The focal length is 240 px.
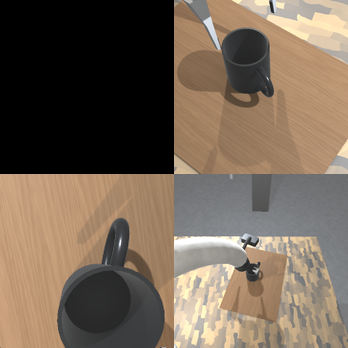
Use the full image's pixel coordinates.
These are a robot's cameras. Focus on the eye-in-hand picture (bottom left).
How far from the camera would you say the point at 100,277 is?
0.760 ft

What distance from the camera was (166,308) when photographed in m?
0.241

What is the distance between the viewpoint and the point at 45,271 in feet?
0.760

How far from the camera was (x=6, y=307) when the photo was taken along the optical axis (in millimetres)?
229

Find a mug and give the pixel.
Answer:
(110,310)

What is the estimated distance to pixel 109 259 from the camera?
21.2 centimetres
